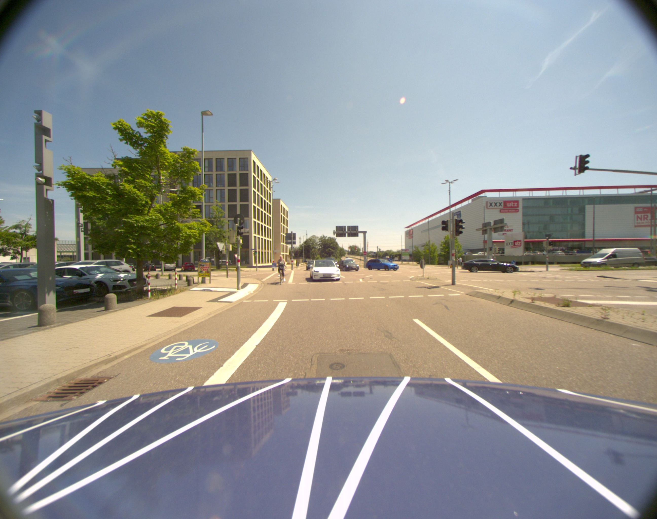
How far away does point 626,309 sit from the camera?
6.56m

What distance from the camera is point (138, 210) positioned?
25.9 feet

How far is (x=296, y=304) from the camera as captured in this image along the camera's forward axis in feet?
27.4

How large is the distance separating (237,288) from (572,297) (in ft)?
48.6

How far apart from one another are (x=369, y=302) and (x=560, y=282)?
13463mm

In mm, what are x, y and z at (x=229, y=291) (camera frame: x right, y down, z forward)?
(-5071, 1470, 11706)

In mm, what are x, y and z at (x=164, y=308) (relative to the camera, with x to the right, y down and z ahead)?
(-5448, 1513, 7619)

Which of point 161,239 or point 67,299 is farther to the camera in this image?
point 161,239

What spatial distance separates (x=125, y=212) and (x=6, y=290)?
4089mm

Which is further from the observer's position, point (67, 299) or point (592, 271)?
point (592, 271)

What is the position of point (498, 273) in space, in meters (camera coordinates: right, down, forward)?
(16.41, 1.05, 22.40)

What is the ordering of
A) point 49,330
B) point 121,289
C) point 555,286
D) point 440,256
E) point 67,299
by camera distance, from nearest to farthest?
1. point 49,330
2. point 67,299
3. point 121,289
4. point 555,286
5. point 440,256

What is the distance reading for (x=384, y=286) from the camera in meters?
12.3

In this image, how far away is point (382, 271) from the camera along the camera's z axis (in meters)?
25.4

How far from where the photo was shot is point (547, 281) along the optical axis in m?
14.4

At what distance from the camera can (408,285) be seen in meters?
12.1

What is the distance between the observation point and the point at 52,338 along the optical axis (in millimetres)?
4755

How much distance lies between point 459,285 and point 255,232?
164ft

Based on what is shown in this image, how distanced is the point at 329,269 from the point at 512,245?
45688mm

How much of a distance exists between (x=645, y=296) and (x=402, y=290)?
9296 mm

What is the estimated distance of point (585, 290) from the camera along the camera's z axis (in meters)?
10.8

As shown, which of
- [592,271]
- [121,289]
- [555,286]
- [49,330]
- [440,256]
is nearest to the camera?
[49,330]

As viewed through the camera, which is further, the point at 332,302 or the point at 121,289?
the point at 121,289
